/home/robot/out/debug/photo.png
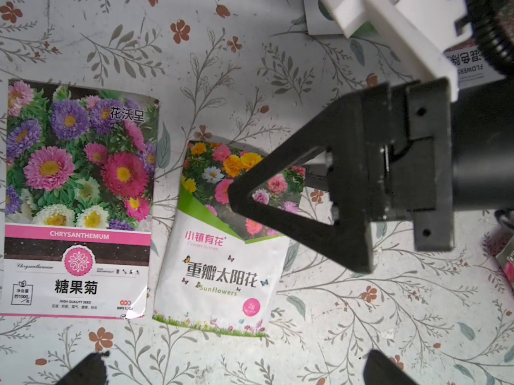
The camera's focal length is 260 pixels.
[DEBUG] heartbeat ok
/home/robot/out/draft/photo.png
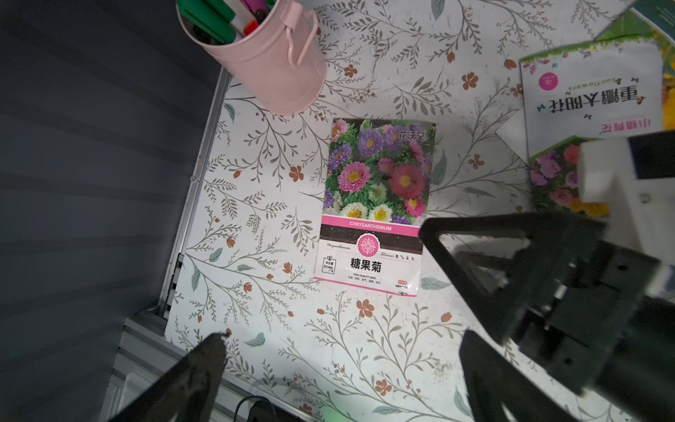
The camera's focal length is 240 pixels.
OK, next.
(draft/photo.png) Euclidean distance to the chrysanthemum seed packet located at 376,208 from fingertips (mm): 180
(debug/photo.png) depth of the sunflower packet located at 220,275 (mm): 231
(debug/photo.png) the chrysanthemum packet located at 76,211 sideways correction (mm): left by 125
